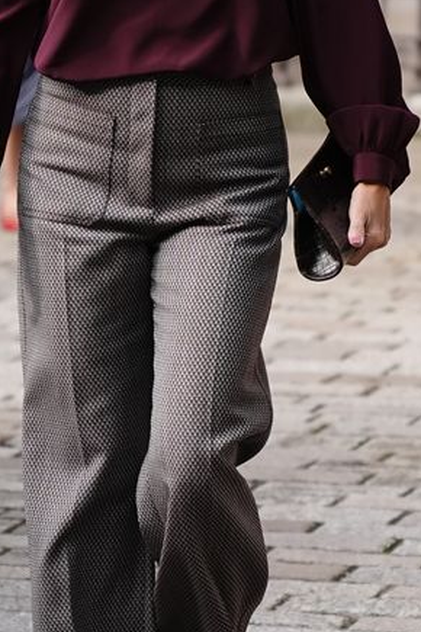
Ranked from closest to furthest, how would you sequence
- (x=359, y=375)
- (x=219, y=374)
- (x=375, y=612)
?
(x=219, y=374) < (x=375, y=612) < (x=359, y=375)

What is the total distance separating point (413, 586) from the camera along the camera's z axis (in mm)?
9771

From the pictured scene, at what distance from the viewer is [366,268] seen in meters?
16.3

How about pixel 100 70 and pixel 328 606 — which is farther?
pixel 328 606

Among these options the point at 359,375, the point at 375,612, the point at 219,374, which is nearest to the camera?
the point at 219,374

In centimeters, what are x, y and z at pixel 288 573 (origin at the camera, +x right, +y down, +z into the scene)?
(16, 51, 996)

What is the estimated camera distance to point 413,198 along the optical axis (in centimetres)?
1908

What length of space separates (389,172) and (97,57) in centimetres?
47

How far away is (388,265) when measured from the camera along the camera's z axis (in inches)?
648

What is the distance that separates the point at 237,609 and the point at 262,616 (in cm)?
204

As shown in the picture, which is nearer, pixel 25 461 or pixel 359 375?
pixel 25 461

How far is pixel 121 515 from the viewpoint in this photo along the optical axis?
24.0 feet

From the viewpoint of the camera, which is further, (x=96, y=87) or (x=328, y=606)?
(x=328, y=606)

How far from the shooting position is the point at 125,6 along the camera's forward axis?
7146mm

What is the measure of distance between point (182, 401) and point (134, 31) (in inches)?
21.1

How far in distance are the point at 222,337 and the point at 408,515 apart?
11.9ft

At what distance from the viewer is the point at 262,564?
7.41 metres

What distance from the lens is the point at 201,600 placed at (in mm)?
7274

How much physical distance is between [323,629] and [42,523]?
204cm

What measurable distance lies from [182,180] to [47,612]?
2.20ft

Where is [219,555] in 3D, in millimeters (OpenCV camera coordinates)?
(14, 348, 7246)

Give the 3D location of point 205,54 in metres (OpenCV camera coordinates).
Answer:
(-0.01, -0.37, 7.11)

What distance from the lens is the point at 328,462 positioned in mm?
11587
